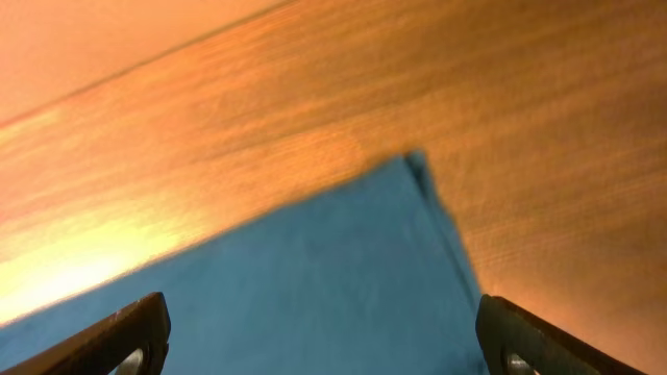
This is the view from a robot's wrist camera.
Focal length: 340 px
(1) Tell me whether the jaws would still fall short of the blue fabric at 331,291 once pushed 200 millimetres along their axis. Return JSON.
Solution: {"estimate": false}
